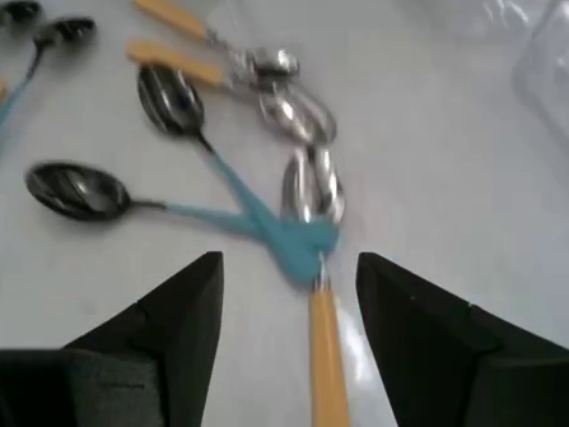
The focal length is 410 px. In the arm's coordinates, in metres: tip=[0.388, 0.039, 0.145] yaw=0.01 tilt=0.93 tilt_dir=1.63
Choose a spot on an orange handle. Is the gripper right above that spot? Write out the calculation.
Orange handle: pixel (323, 352)
Where the gripper would land: (286, 371)
Gap right in the picture ≈ 0.021 m
Gap up in the picture ≈ 0.009 m
Picture right, in the arm's axes = (cos(yaw), sin(yaw)) = (cos(0.01), sin(0.01)) = (1.000, 0.010)
Picture up, in the arm's axes = (-sin(yaw), cos(yaw)) = (-0.010, 1.000)
Move = gap right × picture right + gap up × picture up = 0.021 × (1.000, 0.010) + 0.009 × (-0.010, 1.000) = (0.021, 0.009) m
Target = tip + move = (0.388, 0.039) + (0.021, 0.009) = (0.409, 0.048) m
Distance to move = √(0.021² + 0.009²) = 0.023 m
Lined up (within 0.02 m)? 0.023 ≥ 0.02, so no
